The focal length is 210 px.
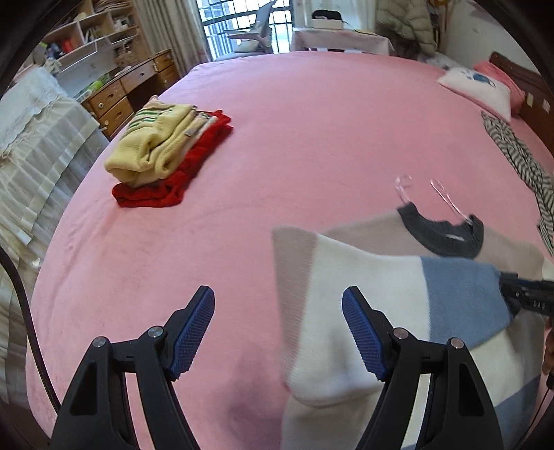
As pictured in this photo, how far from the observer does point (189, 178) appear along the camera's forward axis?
336 mm

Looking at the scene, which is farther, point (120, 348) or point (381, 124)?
point (381, 124)

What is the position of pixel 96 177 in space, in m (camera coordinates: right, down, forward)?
(-0.461, -0.150, 0.390)

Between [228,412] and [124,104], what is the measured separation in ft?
5.594

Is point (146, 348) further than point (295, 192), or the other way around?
point (295, 192)

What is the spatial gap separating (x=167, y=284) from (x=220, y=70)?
0.941 m

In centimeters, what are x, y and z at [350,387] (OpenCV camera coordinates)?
(6.5, 13.1, 14.3)

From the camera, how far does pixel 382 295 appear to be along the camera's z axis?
0.643ft

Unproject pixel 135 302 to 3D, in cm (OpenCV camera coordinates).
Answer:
(-18.7, 8.9, 23.2)

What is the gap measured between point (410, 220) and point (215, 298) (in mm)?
261

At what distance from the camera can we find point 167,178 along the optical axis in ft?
0.998

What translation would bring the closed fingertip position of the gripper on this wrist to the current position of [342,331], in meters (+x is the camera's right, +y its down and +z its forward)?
(0.063, 0.054, 0.047)

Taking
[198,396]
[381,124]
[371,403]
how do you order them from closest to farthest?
[371,403] → [198,396] → [381,124]

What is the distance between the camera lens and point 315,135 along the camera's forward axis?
0.362 metres

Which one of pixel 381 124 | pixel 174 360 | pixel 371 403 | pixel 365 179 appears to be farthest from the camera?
pixel 381 124

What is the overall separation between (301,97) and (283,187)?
1.083 feet

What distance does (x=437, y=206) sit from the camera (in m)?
0.258

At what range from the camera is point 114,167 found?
0.272 m

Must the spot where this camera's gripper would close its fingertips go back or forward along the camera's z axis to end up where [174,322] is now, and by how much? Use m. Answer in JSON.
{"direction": "back", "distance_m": 0.050}

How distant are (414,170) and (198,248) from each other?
361mm

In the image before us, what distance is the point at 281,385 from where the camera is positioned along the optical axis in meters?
0.175

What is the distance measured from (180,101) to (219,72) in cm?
31.5

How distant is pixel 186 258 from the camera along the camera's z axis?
10.18 inches

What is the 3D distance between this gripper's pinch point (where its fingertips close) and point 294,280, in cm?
8.8

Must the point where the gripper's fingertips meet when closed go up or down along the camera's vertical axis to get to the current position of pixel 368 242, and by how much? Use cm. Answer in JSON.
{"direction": "up", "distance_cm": 2.7}

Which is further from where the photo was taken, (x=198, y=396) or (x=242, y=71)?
(x=242, y=71)

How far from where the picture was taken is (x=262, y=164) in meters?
0.332
